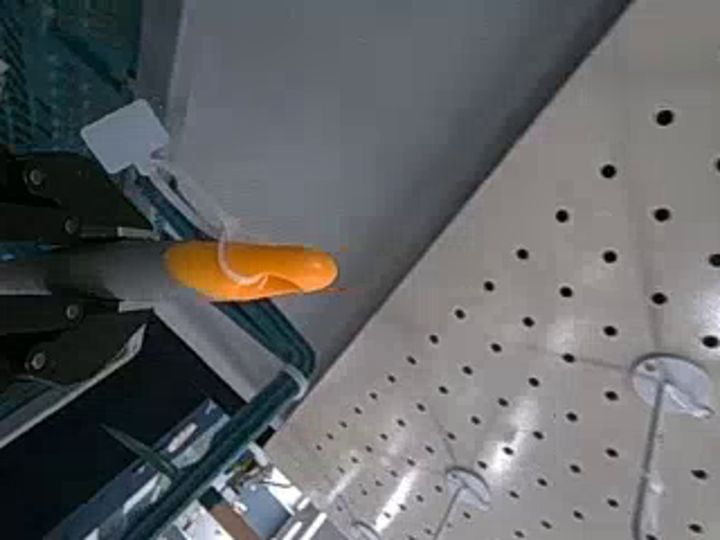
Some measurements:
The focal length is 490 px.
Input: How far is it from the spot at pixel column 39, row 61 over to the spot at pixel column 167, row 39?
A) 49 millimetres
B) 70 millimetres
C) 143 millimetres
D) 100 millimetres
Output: D
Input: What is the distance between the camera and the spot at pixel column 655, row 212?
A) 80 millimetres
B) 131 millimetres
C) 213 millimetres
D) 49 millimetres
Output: C
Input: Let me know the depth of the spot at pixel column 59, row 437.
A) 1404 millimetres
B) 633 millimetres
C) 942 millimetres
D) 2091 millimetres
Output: A
